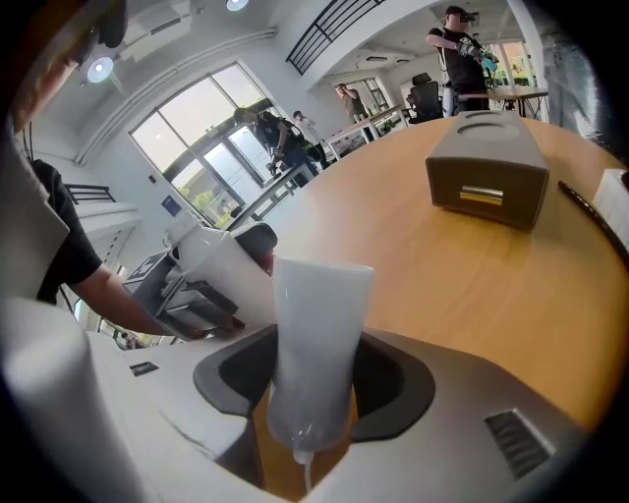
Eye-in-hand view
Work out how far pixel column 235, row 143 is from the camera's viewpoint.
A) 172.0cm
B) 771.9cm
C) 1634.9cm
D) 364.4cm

D

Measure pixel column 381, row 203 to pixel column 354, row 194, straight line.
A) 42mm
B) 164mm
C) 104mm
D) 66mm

C

